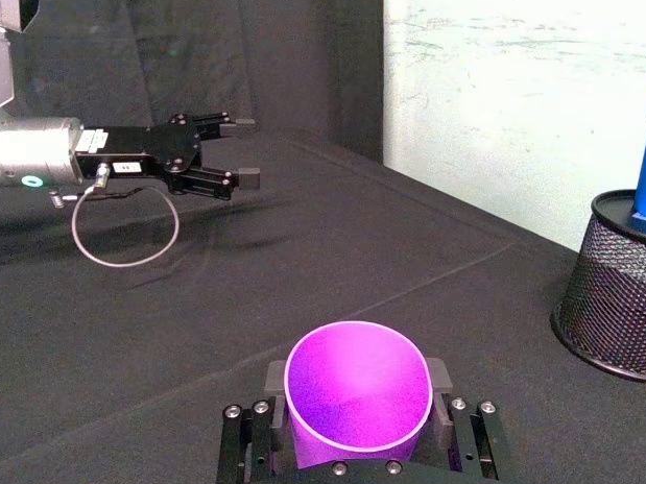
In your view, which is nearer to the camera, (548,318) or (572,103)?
(548,318)

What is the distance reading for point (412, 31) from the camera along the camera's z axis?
895mm

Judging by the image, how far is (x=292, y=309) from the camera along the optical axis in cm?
33.9

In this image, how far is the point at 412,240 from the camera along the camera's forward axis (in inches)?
17.05

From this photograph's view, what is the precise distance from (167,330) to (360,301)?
15.6 cm

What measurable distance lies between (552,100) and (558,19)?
11.7cm

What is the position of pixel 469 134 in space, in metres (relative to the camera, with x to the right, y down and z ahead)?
(0.296, -0.219, 0.830)

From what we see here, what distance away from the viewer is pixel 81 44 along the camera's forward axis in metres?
0.650

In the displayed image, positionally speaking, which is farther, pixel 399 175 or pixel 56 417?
pixel 399 175

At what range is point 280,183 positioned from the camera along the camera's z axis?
1.947 feet

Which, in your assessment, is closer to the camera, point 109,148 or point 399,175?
point 109,148

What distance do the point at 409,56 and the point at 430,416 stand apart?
93.0cm

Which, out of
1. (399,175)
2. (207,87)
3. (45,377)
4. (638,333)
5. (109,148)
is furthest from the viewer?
(207,87)

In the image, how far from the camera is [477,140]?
32.08 inches

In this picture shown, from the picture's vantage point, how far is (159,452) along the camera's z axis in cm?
23.0

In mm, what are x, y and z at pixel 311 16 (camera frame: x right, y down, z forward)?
(-22, -435, 788)

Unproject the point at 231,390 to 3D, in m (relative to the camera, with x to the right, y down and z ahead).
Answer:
(-0.060, 0.097, 0.267)

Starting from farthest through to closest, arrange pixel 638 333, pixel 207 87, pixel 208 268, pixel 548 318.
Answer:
pixel 207 87
pixel 208 268
pixel 548 318
pixel 638 333

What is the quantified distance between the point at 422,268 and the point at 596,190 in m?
0.422

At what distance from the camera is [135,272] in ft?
1.288

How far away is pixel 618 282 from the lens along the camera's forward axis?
246 millimetres

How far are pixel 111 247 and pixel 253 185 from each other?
190mm

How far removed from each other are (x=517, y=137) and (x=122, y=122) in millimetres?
703
